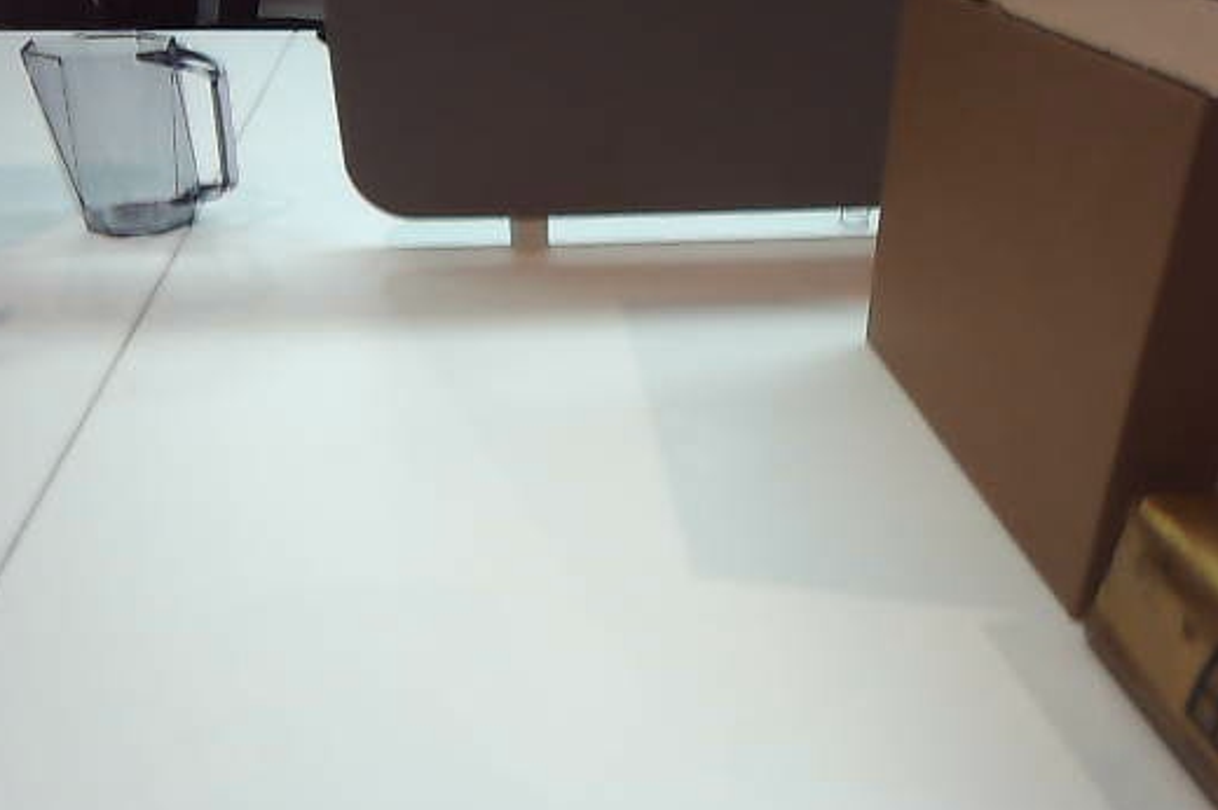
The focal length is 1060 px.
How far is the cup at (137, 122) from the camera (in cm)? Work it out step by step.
Physical span: about 10.4 cm
Opposite edges: (55, 150), (229, 92)
Apparent span = sqrt((229 - 55)^2 + (150 - 92)^2) = 183 px
Distance = focal length * physical span / apparent span = 1060 * 10.4 / 183 = 60.2 cm
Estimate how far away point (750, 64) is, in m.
0.609
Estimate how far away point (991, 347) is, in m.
0.406
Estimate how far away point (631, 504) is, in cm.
41.4
